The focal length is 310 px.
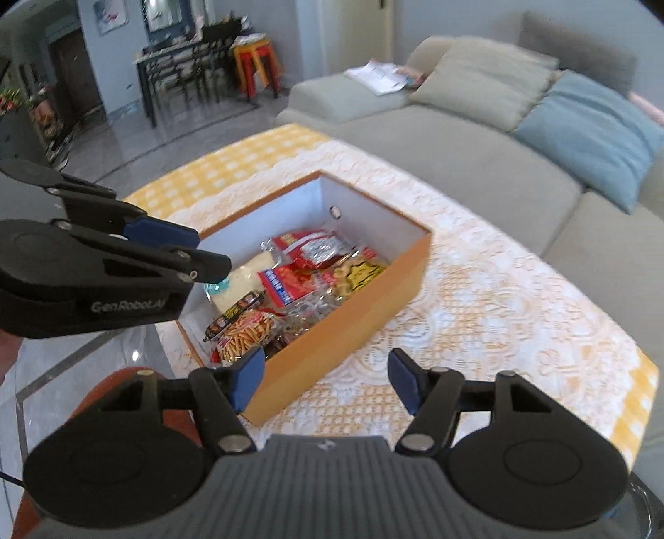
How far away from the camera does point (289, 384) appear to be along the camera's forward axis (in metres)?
0.301

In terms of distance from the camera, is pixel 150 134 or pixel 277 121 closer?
pixel 277 121

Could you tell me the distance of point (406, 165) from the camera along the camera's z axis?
683mm

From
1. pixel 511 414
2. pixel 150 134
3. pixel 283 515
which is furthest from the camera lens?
pixel 150 134

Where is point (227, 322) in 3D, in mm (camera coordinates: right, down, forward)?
(-122, 51, 361)

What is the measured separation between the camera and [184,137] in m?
2.037

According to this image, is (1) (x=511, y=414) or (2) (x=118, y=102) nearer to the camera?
(1) (x=511, y=414)

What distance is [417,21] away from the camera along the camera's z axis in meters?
1.129

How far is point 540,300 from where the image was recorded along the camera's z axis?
15.87 inches

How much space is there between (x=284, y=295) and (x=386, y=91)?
95.1 cm

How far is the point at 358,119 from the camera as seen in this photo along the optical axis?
0.901 meters

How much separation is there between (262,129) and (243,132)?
0.450ft

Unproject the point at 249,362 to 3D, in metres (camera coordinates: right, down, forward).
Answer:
(-0.029, 0.030, 0.110)

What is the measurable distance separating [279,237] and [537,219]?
1.722ft

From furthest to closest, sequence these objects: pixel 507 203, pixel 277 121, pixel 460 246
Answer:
pixel 277 121 > pixel 507 203 > pixel 460 246

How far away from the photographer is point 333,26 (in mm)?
1918

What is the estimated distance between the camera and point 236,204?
60.7 cm

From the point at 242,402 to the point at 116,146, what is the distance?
3.212 m

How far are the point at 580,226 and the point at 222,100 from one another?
3.088 m

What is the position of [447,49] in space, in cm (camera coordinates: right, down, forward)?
(50.5, -97.0, 97.0)

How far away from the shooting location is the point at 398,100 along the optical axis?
0.978m

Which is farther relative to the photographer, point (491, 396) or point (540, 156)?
point (540, 156)

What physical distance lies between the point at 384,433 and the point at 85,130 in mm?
5145
